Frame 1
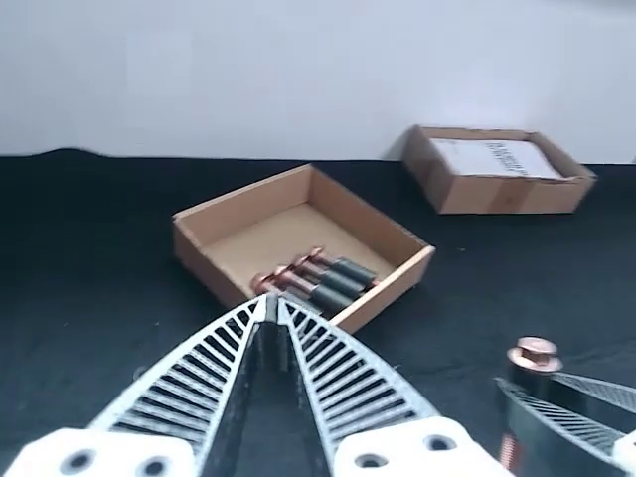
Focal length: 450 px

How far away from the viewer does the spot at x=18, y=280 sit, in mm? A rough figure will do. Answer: approximately 393 mm
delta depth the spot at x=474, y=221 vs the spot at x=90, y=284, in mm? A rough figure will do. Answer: approximately 203 mm
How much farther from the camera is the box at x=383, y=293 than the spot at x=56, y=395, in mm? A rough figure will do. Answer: approximately 85 mm
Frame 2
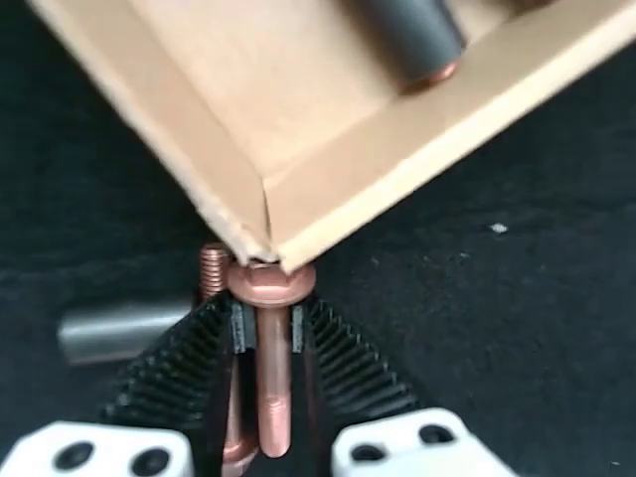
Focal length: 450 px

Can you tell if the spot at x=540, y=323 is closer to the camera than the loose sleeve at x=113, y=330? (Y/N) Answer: N
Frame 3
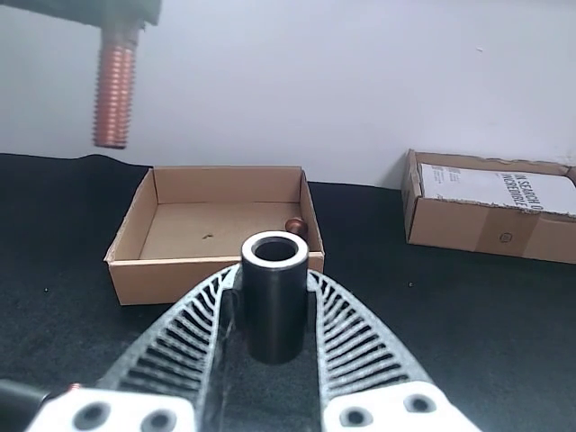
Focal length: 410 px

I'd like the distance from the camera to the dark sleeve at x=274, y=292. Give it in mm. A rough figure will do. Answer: approximately 119 mm
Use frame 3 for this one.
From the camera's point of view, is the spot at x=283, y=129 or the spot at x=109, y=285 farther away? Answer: the spot at x=283, y=129
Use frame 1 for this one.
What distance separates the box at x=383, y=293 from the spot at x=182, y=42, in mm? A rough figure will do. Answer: approximately 348 mm
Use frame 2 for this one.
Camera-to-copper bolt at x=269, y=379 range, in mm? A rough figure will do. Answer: approximately 140 mm
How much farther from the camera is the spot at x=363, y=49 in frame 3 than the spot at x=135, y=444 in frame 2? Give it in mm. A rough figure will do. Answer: 346 mm
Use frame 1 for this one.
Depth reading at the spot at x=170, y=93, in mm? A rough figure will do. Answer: approximately 532 mm
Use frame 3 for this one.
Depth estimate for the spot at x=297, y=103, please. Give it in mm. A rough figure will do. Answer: approximately 458 mm
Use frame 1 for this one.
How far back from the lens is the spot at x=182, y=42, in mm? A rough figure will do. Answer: approximately 500 mm
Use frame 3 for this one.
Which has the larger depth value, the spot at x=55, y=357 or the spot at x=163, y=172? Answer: the spot at x=163, y=172
